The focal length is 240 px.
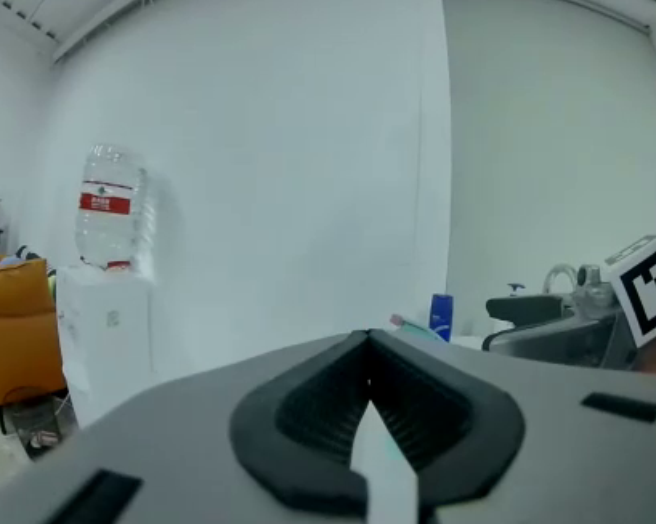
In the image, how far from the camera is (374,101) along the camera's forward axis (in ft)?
2.033

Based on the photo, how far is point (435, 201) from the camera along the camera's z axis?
59.6 centimetres

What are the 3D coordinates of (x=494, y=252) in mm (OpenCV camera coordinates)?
(555, -10, 704)

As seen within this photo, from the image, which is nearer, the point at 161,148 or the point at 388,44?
the point at 388,44

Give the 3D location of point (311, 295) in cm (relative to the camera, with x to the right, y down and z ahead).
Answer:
(-4.6, 9.7, 71.2)

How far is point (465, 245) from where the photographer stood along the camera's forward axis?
0.729m

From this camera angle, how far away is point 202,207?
803 mm

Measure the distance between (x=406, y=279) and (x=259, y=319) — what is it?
0.459m

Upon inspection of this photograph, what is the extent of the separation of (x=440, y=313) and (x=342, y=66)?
0.818 metres

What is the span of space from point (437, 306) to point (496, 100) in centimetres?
80.4

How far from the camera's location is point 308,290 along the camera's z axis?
714 mm

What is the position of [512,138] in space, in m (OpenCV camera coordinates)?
(0.668, -0.422, 0.643)

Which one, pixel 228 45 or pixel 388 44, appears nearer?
pixel 388 44

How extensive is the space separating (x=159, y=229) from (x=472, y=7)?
170.4 centimetres

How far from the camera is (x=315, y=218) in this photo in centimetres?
69.5

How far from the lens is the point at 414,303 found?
635mm

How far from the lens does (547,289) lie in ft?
1.529

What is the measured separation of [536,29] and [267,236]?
1.486 m

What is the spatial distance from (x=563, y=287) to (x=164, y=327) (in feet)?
4.725

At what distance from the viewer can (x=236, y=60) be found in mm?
754

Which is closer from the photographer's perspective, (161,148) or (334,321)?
(334,321)

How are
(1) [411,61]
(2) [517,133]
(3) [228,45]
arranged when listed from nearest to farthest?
1. (1) [411,61]
2. (2) [517,133]
3. (3) [228,45]

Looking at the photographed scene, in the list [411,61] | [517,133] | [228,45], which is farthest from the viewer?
[228,45]
